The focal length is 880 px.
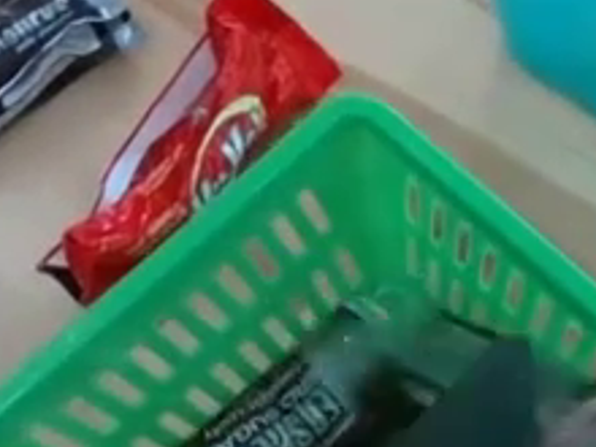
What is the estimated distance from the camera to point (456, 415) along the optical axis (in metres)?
0.082

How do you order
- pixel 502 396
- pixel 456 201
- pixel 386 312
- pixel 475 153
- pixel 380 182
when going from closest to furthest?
1. pixel 502 396
2. pixel 456 201
3. pixel 380 182
4. pixel 386 312
5. pixel 475 153

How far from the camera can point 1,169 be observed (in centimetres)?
25.0

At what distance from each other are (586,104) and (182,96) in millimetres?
101

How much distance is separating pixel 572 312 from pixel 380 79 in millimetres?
106

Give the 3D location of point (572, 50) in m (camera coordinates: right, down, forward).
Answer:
(0.064, -0.041, 0.201)

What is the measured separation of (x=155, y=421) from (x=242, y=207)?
0.169 feet

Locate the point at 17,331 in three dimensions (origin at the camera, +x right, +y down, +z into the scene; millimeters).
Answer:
(-64, 26, 231)

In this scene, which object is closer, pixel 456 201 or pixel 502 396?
pixel 502 396

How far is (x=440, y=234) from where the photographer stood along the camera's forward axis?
177mm

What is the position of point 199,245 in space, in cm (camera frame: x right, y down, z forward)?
(-1.6, 0.4, 16.7)

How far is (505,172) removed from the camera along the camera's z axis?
8.68 inches

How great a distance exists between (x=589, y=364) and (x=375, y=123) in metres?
0.061

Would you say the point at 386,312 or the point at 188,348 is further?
the point at 386,312

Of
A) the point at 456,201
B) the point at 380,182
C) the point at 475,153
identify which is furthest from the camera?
the point at 475,153

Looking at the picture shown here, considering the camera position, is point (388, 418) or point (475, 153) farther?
point (475, 153)

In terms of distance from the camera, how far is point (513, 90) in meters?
0.229

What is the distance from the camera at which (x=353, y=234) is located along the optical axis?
194 mm

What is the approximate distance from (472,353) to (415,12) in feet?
0.338

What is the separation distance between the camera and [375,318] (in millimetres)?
202

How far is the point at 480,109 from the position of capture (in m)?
0.229

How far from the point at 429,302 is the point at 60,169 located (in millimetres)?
104

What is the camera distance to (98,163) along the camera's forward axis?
0.245 m
